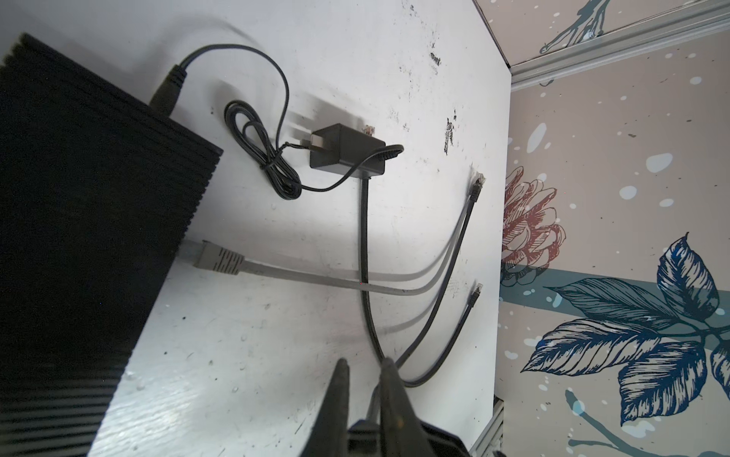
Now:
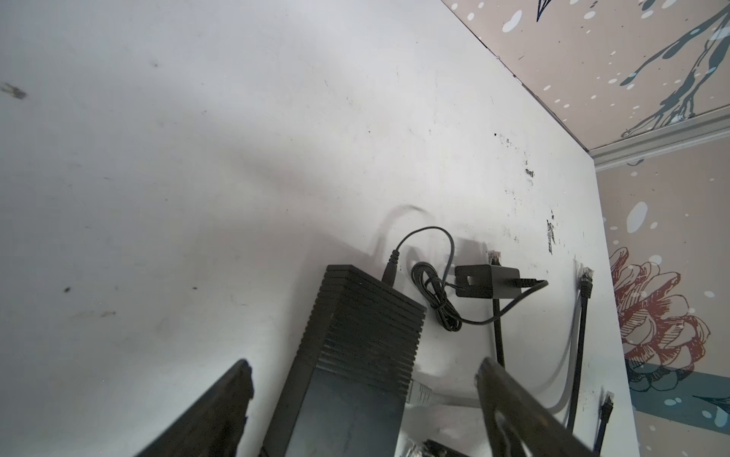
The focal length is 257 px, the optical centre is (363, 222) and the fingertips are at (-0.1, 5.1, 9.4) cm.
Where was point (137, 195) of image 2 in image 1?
out of view
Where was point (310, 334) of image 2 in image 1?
out of view
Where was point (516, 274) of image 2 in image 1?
[379, 144]
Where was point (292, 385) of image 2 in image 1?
out of view
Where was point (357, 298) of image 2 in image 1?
[46, 93]
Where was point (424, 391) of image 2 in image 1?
[229, 257]
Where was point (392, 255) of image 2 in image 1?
[172, 72]
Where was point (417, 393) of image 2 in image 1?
[214, 257]
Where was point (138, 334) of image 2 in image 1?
out of view
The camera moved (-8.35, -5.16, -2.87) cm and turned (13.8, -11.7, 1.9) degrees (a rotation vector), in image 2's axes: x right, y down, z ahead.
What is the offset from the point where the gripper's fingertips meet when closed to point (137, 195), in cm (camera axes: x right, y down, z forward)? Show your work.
Same point in image 1: out of view, so can't triangulate
Depth by eye ≈ 11.5 cm
Right of the camera = (x - centre x) · depth / focal length = (137 - 363) · 11.5 / 257 = -10.1 cm
Down from the camera = (y - centre y) · depth / focal length = (195 - 222) · 11.5 / 257 = -1.2 cm
Offset = (right, down, depth) - fingertips = (-10.1, -1.2, 11.5) - (-0.1, 5.1, 9.4) = (-10.0, -6.3, 2.1) cm
Would closing now pinch that exact spot? no
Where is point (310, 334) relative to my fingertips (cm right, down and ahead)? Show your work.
Same point in image 1: out of view, so can't triangulate
Depth by eye ≈ 14.0 cm
Right of the camera ≈ -2.9 cm
Down from the camera ≈ 5.7 cm
Offset = (right, down, depth) - fingertips = (-2.9, 5.7, 14.0) - (-0.1, 5.1, 9.4) = (-2.8, 0.6, 4.6) cm
Would closing now pinch that exact spot? no
